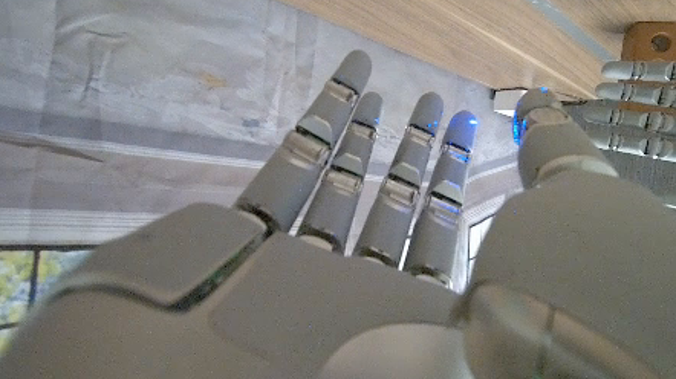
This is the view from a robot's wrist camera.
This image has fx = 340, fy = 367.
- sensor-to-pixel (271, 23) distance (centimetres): 46.4
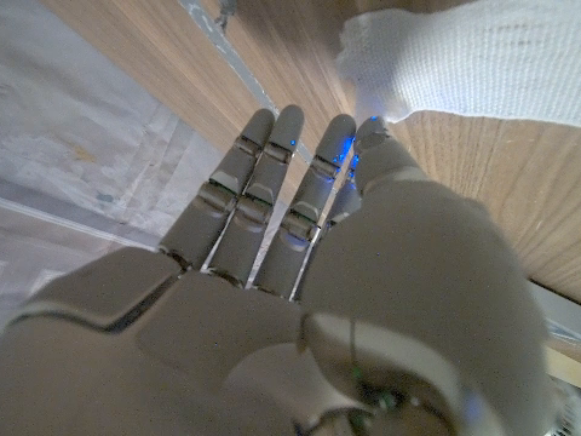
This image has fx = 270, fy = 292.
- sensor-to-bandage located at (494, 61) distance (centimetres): 9.9
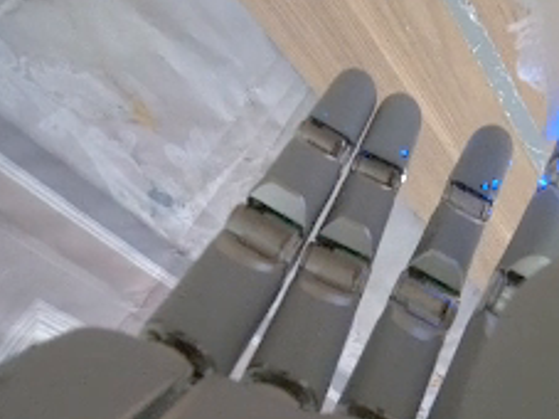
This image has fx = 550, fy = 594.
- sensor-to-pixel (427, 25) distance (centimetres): 29.3
